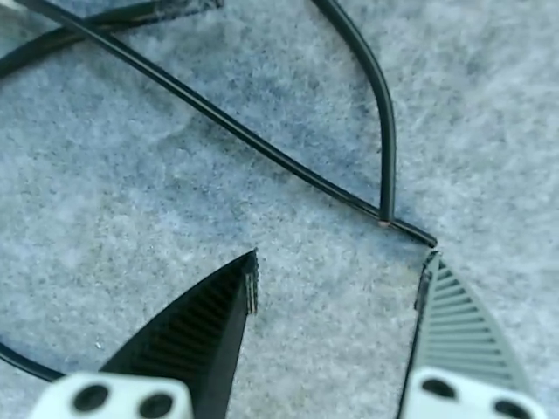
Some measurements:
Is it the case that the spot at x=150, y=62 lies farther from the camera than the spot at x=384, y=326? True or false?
False.
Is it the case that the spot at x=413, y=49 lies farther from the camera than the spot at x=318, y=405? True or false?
False.
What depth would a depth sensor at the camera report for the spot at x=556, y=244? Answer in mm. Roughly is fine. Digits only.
143
